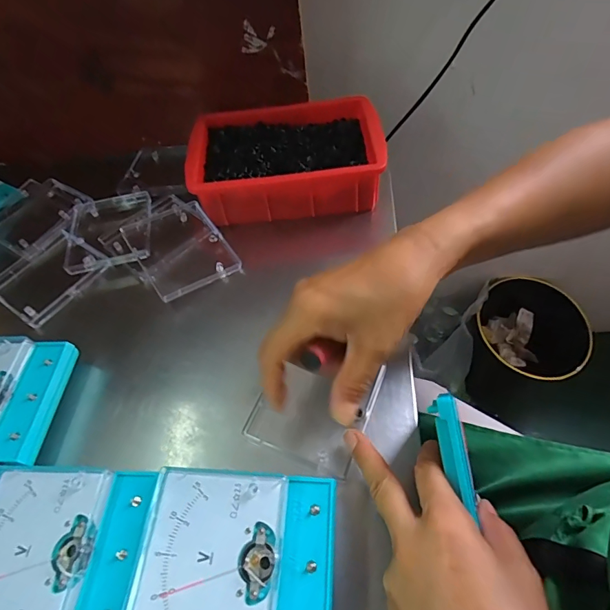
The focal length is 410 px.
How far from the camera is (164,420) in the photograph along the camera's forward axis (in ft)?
1.108

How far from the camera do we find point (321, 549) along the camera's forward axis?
9.73 inches

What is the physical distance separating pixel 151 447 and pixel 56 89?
0.419 metres

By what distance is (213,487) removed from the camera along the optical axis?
10.52 inches

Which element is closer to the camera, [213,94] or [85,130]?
[213,94]

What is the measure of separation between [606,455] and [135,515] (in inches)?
18.21

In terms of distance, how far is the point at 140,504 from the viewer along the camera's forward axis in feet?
0.887

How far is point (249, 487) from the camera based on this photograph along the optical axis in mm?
265

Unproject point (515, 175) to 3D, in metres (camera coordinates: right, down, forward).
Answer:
(0.142, -0.087, 0.278)

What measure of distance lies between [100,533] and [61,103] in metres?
0.468

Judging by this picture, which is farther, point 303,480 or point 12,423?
point 12,423

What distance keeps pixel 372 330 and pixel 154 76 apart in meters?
0.396

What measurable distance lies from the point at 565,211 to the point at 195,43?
0.381 meters

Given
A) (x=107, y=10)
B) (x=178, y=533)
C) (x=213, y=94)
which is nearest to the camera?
(x=178, y=533)

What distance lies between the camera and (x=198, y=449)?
316 millimetres

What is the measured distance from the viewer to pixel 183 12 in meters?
0.399

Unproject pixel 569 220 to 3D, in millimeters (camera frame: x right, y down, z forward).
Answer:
(180, -58, 282)

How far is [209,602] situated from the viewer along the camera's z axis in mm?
233

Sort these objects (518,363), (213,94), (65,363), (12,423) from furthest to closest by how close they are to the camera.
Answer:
(518,363) → (213,94) → (65,363) → (12,423)

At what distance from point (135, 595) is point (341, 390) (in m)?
0.167

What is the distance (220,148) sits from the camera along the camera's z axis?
0.461 metres

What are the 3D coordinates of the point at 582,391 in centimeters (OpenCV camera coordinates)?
(73.1, 22.8, 109.0)
